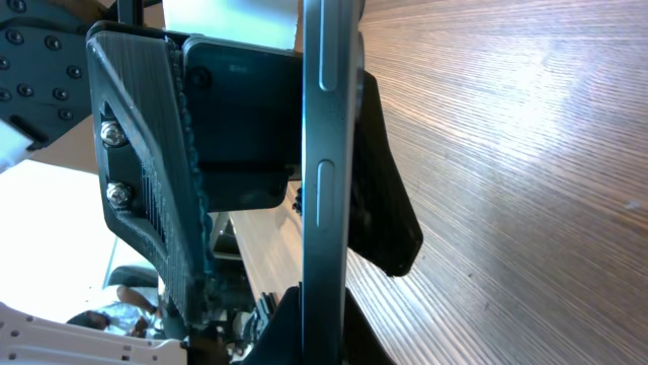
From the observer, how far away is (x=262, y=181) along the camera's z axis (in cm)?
14.2

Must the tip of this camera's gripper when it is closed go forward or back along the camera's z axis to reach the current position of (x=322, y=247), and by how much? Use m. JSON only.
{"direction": "back", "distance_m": 0.030}

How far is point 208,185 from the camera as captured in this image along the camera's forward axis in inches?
5.14

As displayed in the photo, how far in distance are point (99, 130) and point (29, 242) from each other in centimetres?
248.6

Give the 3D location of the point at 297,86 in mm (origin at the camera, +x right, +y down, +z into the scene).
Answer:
(-9, -36, 126)

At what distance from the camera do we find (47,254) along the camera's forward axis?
6.453 ft

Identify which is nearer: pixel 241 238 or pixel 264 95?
pixel 264 95

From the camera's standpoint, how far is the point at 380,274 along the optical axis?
1.161 feet

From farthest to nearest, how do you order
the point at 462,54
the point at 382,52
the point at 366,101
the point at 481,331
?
the point at 382,52 → the point at 462,54 → the point at 481,331 → the point at 366,101

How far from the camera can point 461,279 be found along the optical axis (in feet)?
0.899

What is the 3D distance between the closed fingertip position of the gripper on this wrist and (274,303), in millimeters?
480

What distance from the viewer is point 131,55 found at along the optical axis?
0.292ft

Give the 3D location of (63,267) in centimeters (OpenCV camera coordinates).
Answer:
(-159.5, 53.0, 201.1)

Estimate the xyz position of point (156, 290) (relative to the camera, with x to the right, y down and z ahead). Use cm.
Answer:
(-107.5, 71.1, 213.1)

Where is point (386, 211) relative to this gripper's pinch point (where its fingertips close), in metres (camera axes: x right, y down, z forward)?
(0.019, -0.026, 0.002)

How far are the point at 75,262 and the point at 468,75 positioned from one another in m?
2.464

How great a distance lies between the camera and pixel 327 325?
6.7 centimetres

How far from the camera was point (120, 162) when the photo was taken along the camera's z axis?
10.5cm

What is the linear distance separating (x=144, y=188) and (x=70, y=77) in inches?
3.73

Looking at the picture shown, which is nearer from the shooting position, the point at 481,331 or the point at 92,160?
the point at 481,331

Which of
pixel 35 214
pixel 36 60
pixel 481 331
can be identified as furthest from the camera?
pixel 35 214

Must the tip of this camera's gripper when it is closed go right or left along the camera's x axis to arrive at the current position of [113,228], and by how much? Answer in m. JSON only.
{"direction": "left", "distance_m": 0.068}

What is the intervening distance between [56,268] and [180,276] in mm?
2562

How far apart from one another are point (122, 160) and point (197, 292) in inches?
2.45

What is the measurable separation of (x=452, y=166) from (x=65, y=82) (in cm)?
29.1

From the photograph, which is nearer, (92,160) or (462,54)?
(462,54)

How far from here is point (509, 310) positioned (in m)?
0.236
